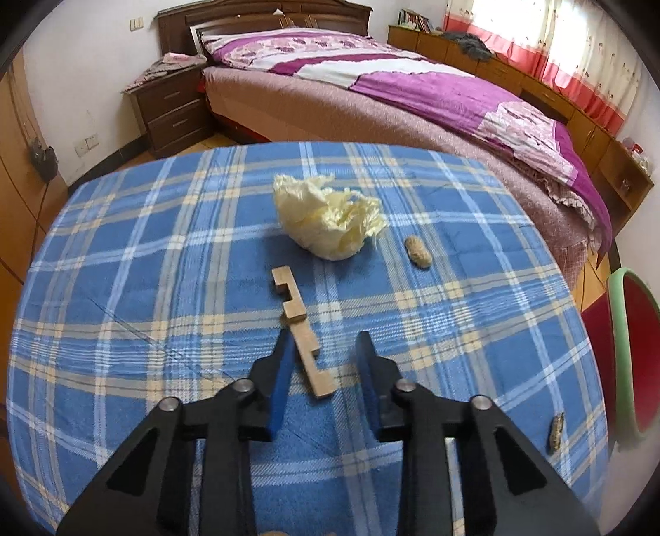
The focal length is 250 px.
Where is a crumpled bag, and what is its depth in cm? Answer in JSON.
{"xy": [330, 219], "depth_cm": 13.4}
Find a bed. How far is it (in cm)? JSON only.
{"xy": [413, 95], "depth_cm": 58.6}
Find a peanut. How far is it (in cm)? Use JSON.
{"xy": [418, 252], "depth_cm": 16.6}
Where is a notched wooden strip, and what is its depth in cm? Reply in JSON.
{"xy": [300, 330], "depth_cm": 13.0}
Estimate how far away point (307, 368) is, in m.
0.116
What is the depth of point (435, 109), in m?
0.554
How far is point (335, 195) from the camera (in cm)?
13.6
